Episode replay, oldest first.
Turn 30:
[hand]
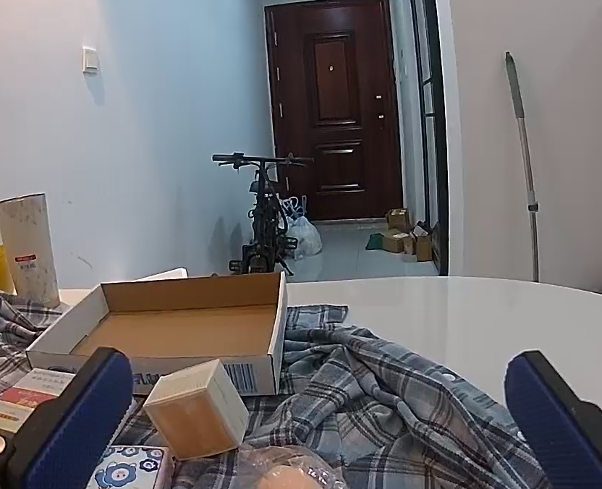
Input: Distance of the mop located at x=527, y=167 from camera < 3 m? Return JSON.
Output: {"estimate": true}
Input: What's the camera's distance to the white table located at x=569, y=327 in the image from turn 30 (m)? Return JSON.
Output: {"estimate_m": 0.40}
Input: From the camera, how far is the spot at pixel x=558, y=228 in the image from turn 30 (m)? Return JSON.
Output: {"estimate_m": 1.44}
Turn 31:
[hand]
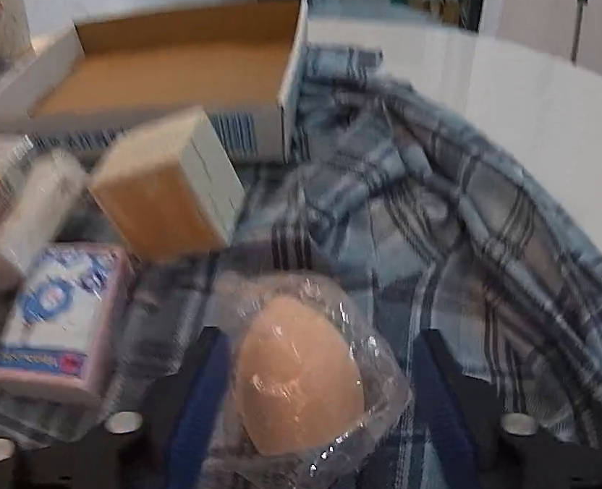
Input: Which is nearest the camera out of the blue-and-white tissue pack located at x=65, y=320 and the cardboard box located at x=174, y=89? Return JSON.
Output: {"estimate": "blue-and-white tissue pack"}
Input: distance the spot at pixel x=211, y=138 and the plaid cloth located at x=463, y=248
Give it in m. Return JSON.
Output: {"estimate_m": 0.13}
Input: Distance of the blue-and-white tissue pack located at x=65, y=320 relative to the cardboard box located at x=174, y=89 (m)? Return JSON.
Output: {"estimate_m": 0.22}
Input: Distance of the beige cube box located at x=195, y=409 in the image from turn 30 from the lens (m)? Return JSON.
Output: {"estimate_m": 0.26}
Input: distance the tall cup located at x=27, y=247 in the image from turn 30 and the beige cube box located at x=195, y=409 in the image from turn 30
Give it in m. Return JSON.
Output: {"estimate_m": 0.43}
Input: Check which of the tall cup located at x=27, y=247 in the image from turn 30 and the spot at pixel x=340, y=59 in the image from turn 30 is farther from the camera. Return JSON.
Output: {"estimate": "spot at pixel x=340, y=59 in the image from turn 30"}
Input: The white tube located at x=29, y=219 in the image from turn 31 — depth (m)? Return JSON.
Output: {"estimate_m": 0.18}
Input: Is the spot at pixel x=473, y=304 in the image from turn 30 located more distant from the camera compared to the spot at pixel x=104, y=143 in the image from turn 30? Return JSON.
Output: {"estimate": false}
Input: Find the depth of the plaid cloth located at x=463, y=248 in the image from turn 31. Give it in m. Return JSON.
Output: {"estimate_m": 0.20}
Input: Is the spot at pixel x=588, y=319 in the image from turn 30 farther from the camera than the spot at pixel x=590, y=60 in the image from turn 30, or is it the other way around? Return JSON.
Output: {"estimate": "spot at pixel x=590, y=60 in the image from turn 30"}
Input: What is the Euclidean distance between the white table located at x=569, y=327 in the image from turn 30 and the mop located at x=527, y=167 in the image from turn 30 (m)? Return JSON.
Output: {"estimate_m": 1.15}
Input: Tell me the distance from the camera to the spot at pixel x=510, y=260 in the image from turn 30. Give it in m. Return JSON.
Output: {"estimate_m": 1.50}
